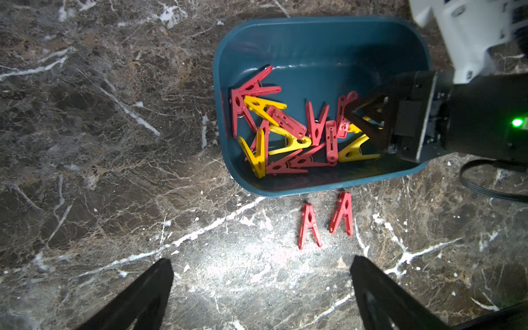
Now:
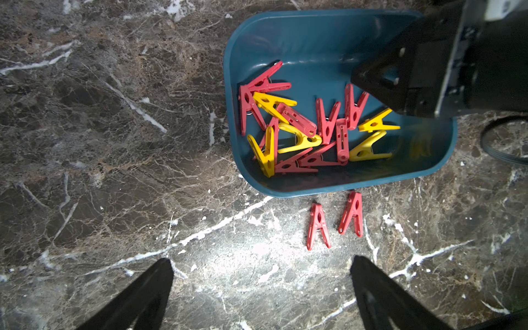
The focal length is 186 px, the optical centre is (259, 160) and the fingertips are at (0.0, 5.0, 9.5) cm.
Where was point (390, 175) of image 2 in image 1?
[379, 174]
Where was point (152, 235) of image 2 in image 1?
[145, 236]
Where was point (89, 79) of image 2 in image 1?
[83, 84]
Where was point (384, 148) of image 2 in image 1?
[372, 149]
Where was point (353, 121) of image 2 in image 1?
[342, 123]
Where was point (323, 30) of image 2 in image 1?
[311, 36]
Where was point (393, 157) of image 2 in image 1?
[381, 157]
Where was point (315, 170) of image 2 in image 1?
[305, 171]
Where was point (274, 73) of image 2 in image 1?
[264, 77]
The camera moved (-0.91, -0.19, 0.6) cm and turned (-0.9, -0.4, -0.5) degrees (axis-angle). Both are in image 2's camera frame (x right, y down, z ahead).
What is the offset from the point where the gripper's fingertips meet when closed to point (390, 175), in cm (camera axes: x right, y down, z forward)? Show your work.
Match in image 1: (379, 174)
Lens distortion: small
With the camera's turn undone = (379, 174) rotated by (0.9, 0.4, 0.5) degrees = (381, 172)
Shift in x = 381 - 390 = -9 px, too small to triangulate
Estimated depth ≈ 19.3 cm
Right of the camera = (x - centre x) * depth / focal length = (390 - 259) * 19.3 / 186 = 13.6 cm
Down from the camera = (y - centre y) * depth / focal length = (175 - 160) * 19.3 / 186 = 1.6 cm
From the fingertips = (right, down, depth) - fingertips = (13.6, 1.6, 19.3) - (0.0, 5.0, 9.5) = (13.6, -3.4, 9.8) cm
Would closing now pinch that exact spot? no
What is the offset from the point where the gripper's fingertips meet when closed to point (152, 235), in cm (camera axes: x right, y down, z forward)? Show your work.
Match in image 1: (145, 236)
Lens distortion: small
With the camera's turn undone = (145, 236) rotated by (0.9, 0.4, 0.5) degrees = (147, 231)
Shift in x = 147 - 152 = -5 px, too small to triangulate
Estimated depth ≈ 21.8 cm
Right of the camera ≈ -12.6 cm
Down from the camera ≈ 8.3 cm
From the fingertips = (right, down, depth) - fingertips = (-12.6, 8.3, 21.8) - (0.0, 5.0, 9.5) = (-12.6, 3.3, 12.3) cm
Would closing now pinch that exact spot? no
